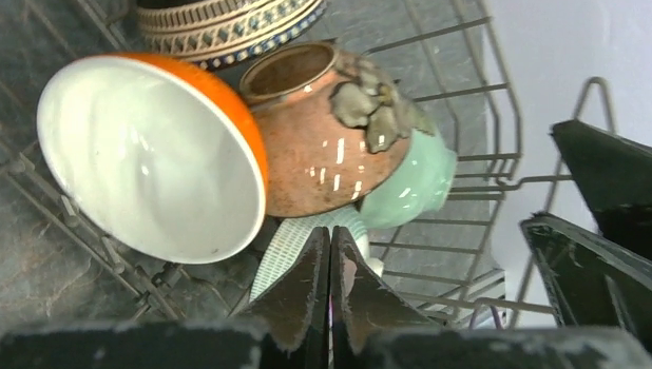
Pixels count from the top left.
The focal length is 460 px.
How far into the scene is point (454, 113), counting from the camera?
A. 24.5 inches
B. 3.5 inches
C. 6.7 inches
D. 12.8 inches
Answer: A
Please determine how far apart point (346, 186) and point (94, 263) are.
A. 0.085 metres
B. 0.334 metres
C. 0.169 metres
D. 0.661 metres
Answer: C
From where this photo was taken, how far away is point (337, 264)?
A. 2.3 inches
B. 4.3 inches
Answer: B
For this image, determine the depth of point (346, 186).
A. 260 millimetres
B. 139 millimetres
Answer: A
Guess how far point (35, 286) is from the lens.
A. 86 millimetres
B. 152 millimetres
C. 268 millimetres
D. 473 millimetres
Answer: C
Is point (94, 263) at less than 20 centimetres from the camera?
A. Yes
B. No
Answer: B
